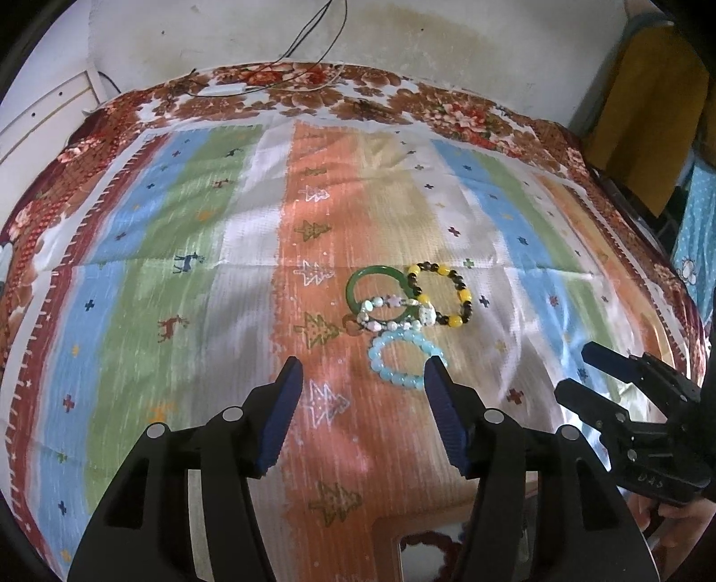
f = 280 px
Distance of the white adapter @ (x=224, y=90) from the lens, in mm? 550mm.
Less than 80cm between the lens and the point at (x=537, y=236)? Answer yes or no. Yes.
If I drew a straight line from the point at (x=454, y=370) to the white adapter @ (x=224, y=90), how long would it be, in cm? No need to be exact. 88cm.
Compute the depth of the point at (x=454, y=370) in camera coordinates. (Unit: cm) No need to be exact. 25cm.
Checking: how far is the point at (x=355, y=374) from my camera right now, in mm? 228mm.
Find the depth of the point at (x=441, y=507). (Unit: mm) 169mm.
